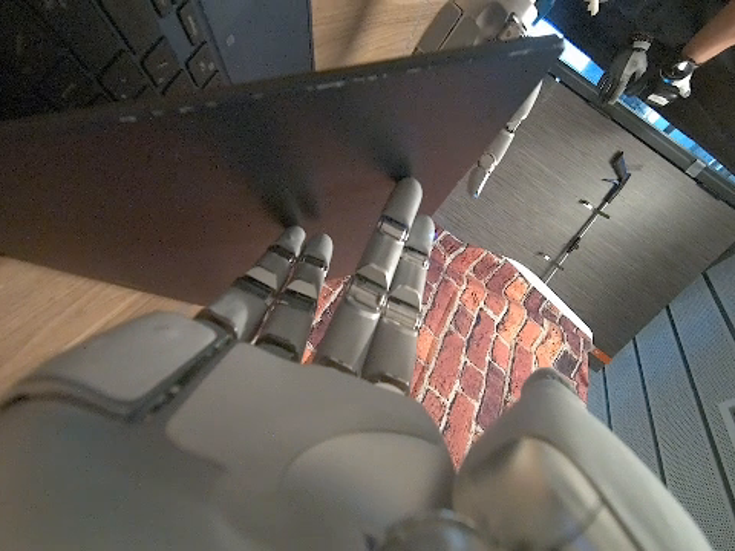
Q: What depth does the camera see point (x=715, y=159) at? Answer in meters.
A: 1.72m
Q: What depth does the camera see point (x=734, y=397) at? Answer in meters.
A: 1.37m
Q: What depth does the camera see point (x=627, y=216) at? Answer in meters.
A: 1.84m
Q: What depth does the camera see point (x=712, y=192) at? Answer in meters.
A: 1.75m
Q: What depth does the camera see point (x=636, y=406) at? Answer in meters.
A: 1.71m
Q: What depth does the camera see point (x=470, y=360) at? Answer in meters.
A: 0.88m
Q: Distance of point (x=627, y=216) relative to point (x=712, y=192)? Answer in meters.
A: 0.36m
